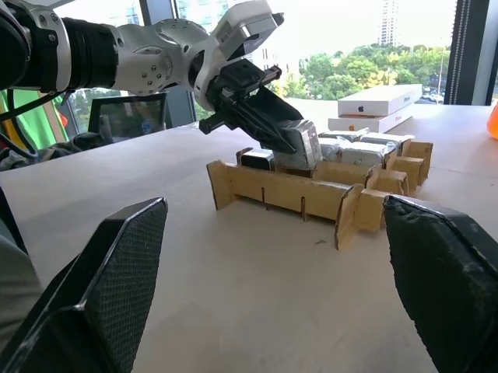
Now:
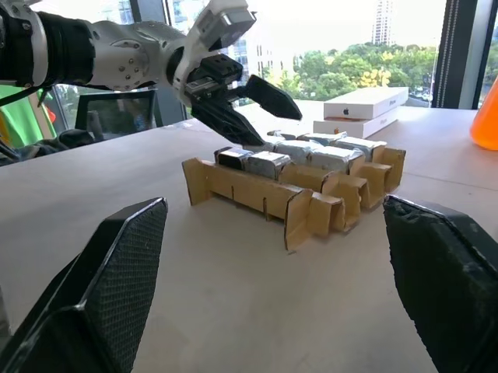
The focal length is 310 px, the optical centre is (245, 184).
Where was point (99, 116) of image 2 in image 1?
[110, 120]
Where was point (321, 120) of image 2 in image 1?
[336, 117]
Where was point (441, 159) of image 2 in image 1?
[461, 153]
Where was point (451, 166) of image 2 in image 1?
[473, 160]
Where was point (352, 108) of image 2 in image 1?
[367, 105]
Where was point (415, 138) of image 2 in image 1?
[432, 134]
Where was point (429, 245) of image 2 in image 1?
on the gripper
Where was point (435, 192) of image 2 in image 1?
[459, 184]
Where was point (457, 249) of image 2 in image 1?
on the gripper
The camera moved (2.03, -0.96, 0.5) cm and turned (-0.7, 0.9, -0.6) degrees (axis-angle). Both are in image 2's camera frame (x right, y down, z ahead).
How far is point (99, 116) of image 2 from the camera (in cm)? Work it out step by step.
Same point in image 1: (110, 120)
Lens distortion: small
With the camera's turn undone = (110, 120) rotated by (0.7, -0.9, 0.6) degrees = (105, 114)
Shift in x = 105 − 99 = 6 px, too small to triangulate
Depth ≈ 117.6 cm
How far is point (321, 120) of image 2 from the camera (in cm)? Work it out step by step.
Same point in image 1: (336, 117)
Lens distortion: small
With the camera's turn undone = (336, 117) rotated by (0.7, -0.9, 0.6) degrees = (332, 114)
Shift in x = 332 − 321 = 11 px
Pixels from centre = 332 − 245 = 87 px
Depth = (focal length × move right − pixels from centre × move ahead) / shift = (310 × 2.03 − 87 × 0.5) / 11 = (629.3 − 43.5) / 11 = 585.8 / 11 = 53.3 cm
